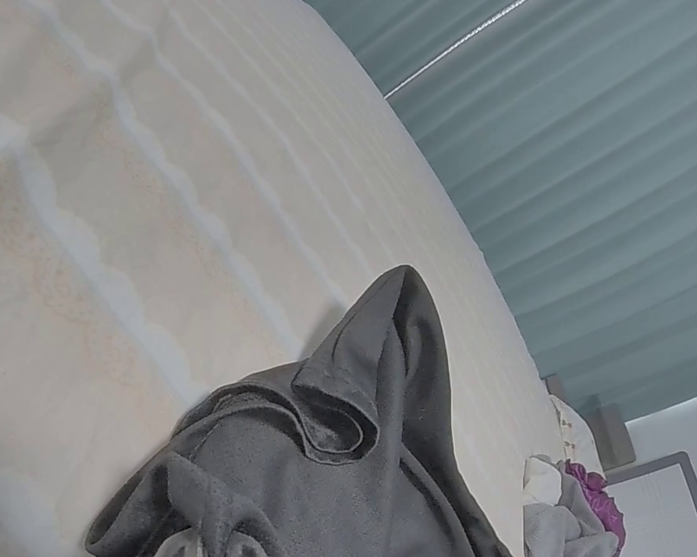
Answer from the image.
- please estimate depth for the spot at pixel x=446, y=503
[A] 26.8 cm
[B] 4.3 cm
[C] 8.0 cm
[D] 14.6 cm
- [A] 26.8 cm
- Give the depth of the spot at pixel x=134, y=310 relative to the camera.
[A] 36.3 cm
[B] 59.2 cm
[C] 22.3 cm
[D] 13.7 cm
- [D] 13.7 cm
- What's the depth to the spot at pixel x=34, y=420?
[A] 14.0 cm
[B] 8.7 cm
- [B] 8.7 cm
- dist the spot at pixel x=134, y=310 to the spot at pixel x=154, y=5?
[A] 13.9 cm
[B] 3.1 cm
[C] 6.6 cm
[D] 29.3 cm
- [D] 29.3 cm
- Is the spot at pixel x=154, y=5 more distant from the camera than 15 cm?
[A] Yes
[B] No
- [A] Yes
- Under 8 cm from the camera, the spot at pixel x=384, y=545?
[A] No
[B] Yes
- [A] No
